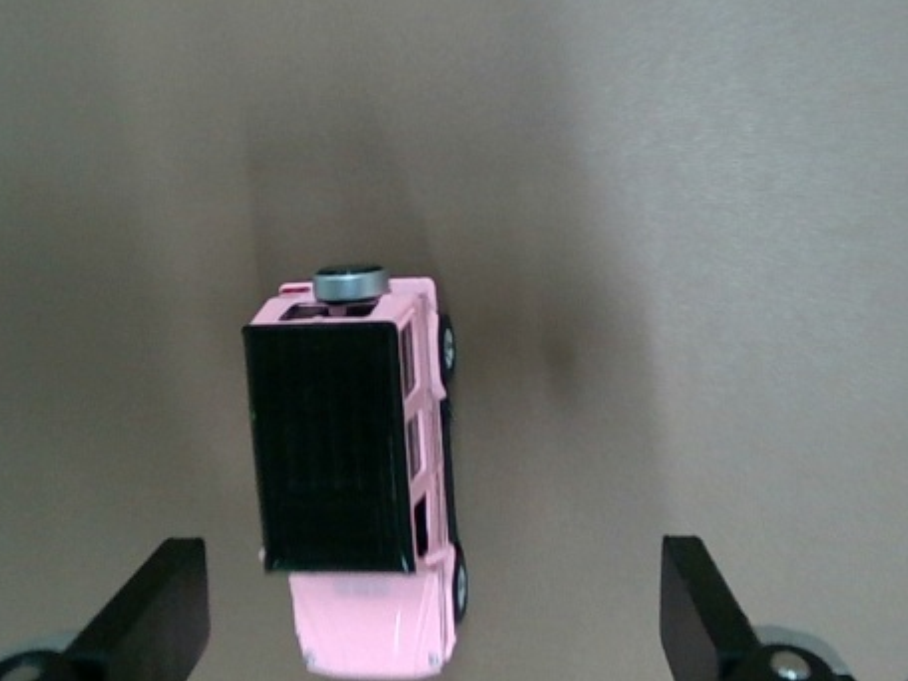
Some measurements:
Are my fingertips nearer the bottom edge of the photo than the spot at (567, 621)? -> no
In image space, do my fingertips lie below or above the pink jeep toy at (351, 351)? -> below
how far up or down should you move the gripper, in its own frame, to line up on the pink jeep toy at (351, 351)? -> up 1.4 in
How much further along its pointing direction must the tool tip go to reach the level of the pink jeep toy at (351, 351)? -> 1.3 in
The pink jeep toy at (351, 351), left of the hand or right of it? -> left
